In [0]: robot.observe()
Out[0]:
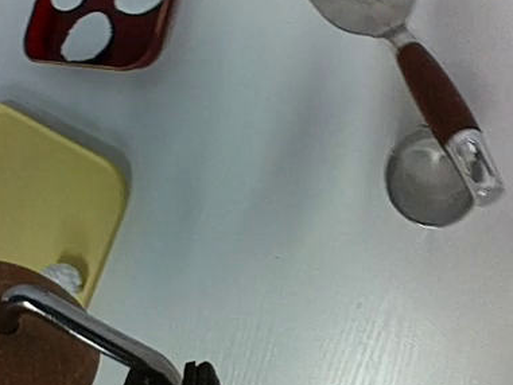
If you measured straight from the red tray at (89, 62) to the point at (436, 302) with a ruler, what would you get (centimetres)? About 35.1 cm.
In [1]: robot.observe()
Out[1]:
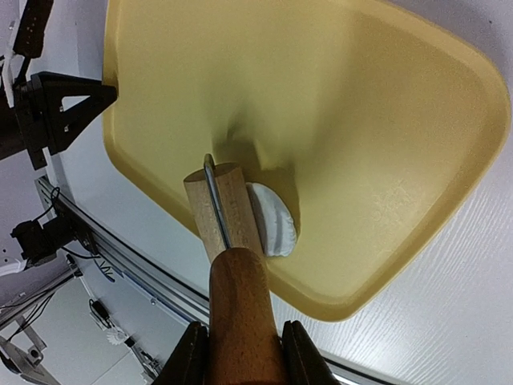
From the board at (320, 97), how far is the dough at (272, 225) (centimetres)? Straight line: 9.0 cm.
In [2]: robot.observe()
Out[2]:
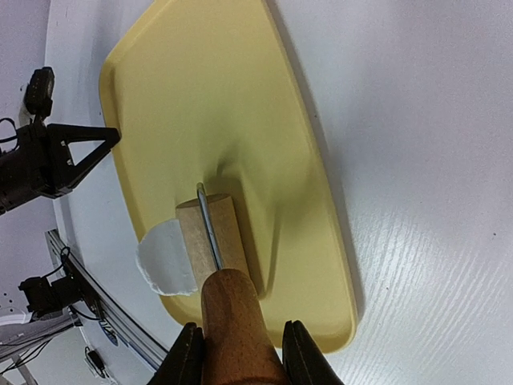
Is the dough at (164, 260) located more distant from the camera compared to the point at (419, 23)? Yes
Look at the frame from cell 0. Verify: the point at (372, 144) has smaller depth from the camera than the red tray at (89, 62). Yes
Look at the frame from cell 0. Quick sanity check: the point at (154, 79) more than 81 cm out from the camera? No
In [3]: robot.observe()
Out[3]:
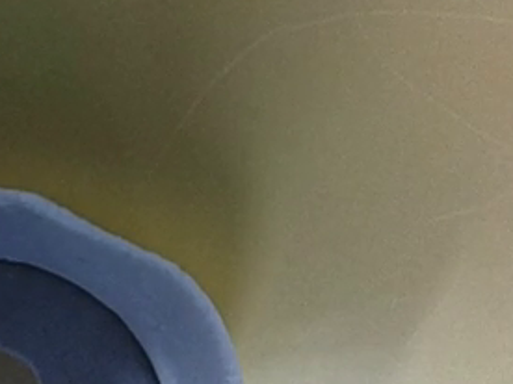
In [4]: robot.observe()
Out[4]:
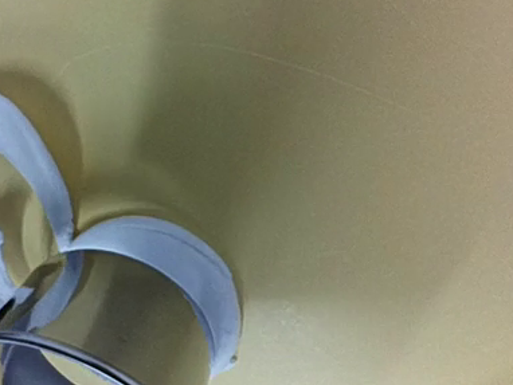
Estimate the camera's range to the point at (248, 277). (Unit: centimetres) Close to 11.5 cm.
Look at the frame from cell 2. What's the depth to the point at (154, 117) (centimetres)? I'd say 22.0 cm.
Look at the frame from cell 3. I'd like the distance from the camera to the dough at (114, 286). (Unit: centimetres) About 9.4 cm from the camera.
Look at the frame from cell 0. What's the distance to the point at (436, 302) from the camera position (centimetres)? 29.0 cm, roughly.
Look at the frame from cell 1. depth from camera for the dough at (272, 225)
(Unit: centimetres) That's 18.8 cm.
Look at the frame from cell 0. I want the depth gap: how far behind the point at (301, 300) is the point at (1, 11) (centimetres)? 13.6 cm more distance.
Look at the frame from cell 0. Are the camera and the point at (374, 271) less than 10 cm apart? No
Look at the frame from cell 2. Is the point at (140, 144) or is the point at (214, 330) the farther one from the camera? The point at (140, 144) is the farther one.
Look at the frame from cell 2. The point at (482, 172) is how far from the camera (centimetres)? It's roughly 9.9 cm from the lens.
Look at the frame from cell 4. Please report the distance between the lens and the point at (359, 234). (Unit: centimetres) Maybe 10.6 cm.
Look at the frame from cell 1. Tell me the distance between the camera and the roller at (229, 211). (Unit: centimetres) Somewhere near 16.7 cm.
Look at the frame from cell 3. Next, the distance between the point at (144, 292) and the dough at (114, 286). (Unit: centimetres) Roughly 0.5 cm in a straight line.
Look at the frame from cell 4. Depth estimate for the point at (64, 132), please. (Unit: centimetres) Estimated at 11.0 cm.
